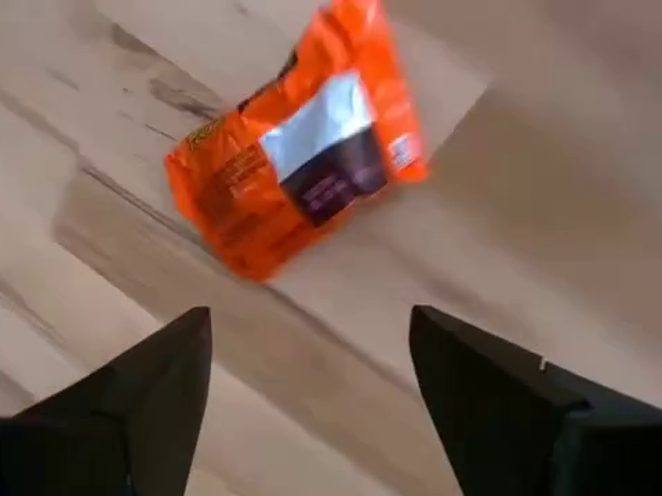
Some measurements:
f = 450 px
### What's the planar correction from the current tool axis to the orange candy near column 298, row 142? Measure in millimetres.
Left by 4 mm, then up by 39 mm.

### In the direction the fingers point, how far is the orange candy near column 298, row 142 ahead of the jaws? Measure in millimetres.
Roughly 35 mm.

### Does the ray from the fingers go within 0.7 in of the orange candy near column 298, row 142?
nope

